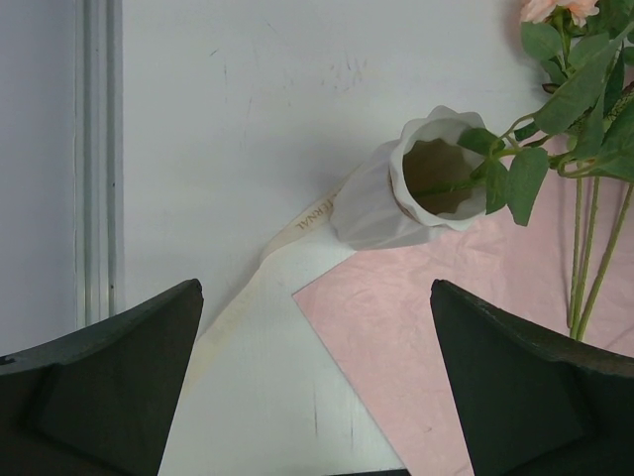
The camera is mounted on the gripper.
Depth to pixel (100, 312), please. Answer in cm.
Maybe 44.8 centimeters.
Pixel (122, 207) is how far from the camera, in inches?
Somewhere near 17.1 inches.
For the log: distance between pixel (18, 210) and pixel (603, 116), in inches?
Close to 18.8 inches.
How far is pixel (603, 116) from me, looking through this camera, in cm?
It's about 13.9 centimeters away.
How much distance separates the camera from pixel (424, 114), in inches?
It's 18.3 inches away.
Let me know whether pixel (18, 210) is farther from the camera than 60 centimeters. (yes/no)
No.
